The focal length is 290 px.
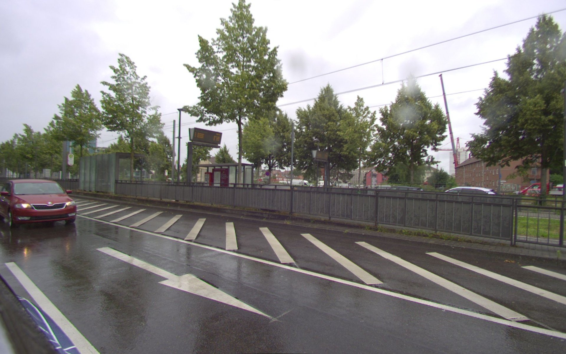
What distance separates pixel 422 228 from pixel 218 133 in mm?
10666

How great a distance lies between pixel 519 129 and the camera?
23.7 metres

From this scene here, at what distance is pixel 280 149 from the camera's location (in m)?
39.5

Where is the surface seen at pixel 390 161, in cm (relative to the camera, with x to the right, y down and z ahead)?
(1165, -144, 3064)

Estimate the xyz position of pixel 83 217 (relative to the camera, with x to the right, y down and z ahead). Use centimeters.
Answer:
(-751, 157, 1132)

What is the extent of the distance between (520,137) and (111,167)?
3140cm

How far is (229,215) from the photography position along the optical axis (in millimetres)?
11022

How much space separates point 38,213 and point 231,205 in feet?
20.1

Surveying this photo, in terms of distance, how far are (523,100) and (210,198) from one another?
77.7ft

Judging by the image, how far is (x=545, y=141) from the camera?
77.2 ft

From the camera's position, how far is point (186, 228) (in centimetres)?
1356

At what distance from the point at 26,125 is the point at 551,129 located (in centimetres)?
5556

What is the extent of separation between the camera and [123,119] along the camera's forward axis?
17024 mm

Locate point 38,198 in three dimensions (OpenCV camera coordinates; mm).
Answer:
(-7685, 714, 9418)

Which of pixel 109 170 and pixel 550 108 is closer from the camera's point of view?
pixel 109 170

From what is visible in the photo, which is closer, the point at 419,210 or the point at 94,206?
the point at 419,210

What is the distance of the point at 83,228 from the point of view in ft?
29.6

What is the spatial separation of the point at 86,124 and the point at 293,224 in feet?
74.1

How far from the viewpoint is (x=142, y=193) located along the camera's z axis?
16.4 meters

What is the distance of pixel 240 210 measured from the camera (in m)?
11.2

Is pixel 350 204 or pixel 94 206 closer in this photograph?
pixel 350 204

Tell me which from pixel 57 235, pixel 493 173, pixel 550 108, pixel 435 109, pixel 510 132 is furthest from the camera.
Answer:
pixel 493 173

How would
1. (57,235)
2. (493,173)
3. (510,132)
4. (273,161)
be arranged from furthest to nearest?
1. (493,173)
2. (273,161)
3. (510,132)
4. (57,235)
